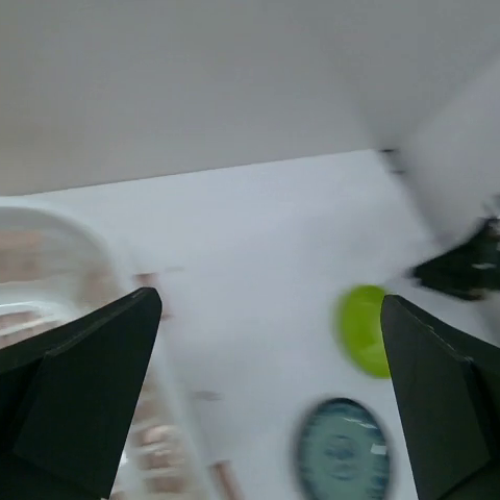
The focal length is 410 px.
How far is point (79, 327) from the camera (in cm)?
10.4
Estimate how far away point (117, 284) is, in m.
0.35
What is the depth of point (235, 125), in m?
0.57
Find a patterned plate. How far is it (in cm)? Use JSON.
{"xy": [345, 453], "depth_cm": 53.6}
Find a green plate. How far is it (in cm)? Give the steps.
Location: (361, 328)
Edge pixels: (358, 286), (364, 371)
Apparent span = sqrt((364 - 358)**2 + (371 - 286)**2) = 85 px
Physical span ~ 13.5 cm
Distance = focal length * physical span / apparent span = 410 * 13.5 / 85 = 65.1 cm
